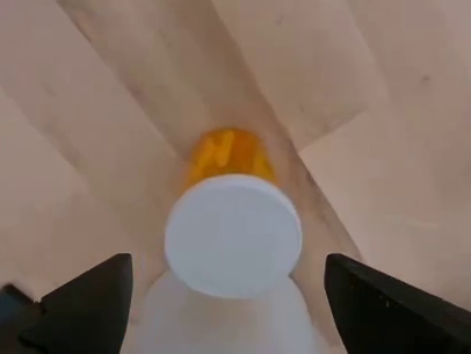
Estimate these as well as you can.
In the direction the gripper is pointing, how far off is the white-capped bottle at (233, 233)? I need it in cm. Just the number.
0.7
